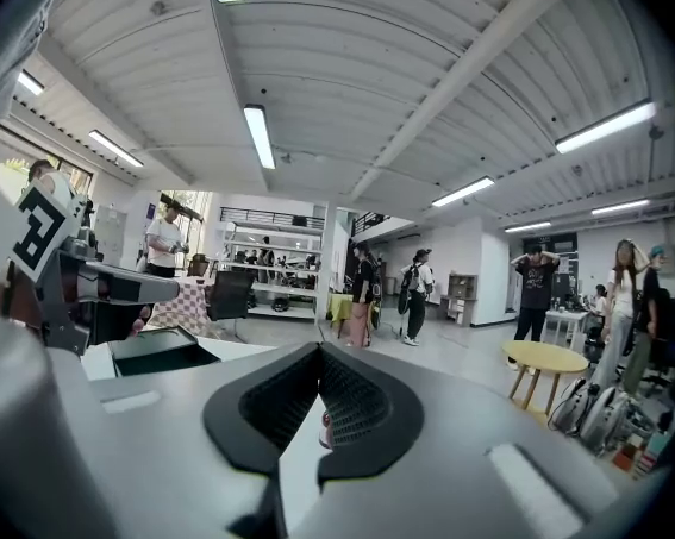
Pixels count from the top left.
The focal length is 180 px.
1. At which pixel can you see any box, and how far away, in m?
(163, 352), 0.3 m
